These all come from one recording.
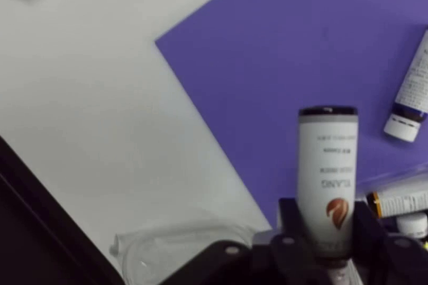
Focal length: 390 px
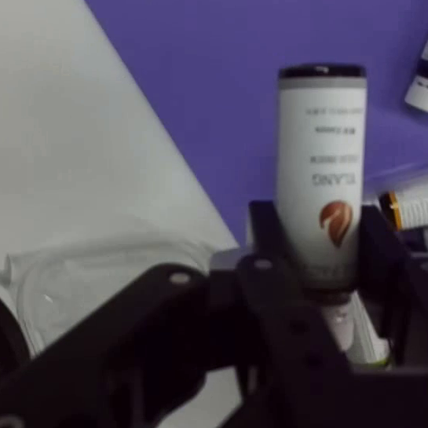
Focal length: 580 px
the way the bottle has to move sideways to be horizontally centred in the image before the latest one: left.
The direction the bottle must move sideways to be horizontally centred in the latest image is left.
